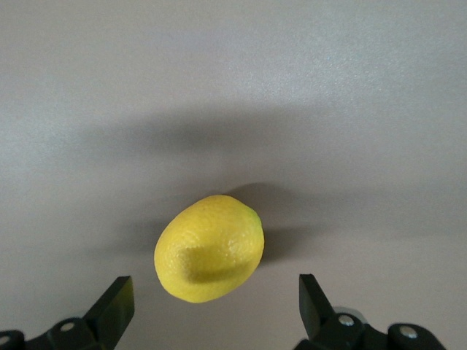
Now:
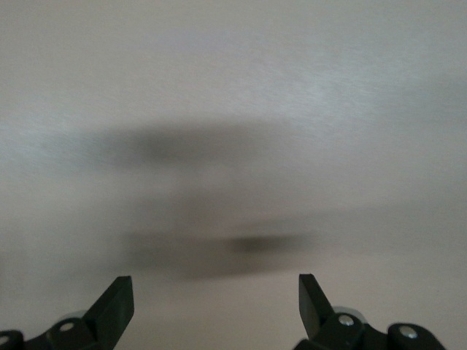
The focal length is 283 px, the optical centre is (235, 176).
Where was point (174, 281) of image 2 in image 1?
[108, 248]
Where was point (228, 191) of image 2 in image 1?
[145, 163]
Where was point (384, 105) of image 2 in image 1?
[283, 71]
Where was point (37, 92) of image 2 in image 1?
out of view
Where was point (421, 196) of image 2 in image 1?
[328, 161]
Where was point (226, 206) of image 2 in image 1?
[145, 177]
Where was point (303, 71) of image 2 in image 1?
[201, 42]
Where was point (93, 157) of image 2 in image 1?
[24, 136]
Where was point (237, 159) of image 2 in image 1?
[150, 132]
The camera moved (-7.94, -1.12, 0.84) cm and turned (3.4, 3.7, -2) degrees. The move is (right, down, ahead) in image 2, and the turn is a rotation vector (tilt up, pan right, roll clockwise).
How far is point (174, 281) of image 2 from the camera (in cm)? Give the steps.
Same point in image 1: (108, 248)
Lens distortion: small
With the camera's turn undone = (108, 248) rotated by (-3.4, -3.7, 2) degrees = (80, 264)
Disparity in x = 80 - 174 = -94 px
Pixels from centre = 80 - 235 = -155 px
Depth = (focal length · move right - pixels from centre · move ahead) / disparity = (283 · (-7.94) - (-155) · 0.84) / (-94) = (-2247.02 - (-130.2)) / (-94) = -2116.82 / (-94) = 22.5 cm
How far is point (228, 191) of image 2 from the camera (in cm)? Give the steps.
Same point in image 1: (145, 163)
Lens distortion: small
With the camera's turn undone = (145, 163) rotated by (-3.4, -3.7, 2) degrees = (125, 176)
Disparity in x = 125 - 228 = -103 px
Pixels from centre = 125 - 235 = -110 px
Depth = (focal length · move right - pixels from centre · move ahead) / disparity = (283 · (-7.94) - (-110) · 0.84) / (-103) = (-2247.02 - (-92.4)) / (-103) = -2154.62 / (-103) = 20.9 cm
